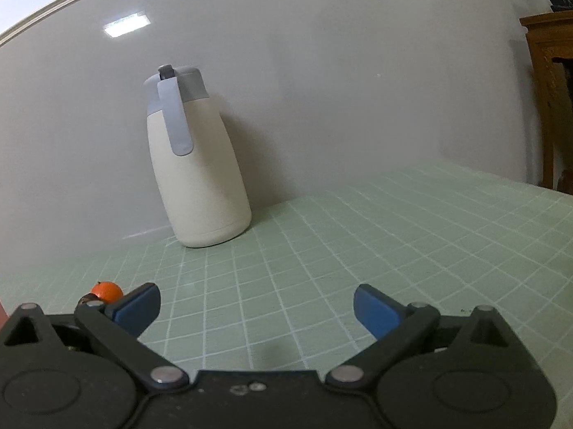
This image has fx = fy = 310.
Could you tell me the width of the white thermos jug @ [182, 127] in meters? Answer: 0.117
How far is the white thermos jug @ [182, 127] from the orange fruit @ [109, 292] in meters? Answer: 0.209
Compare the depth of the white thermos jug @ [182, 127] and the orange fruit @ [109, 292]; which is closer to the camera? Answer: orange fruit
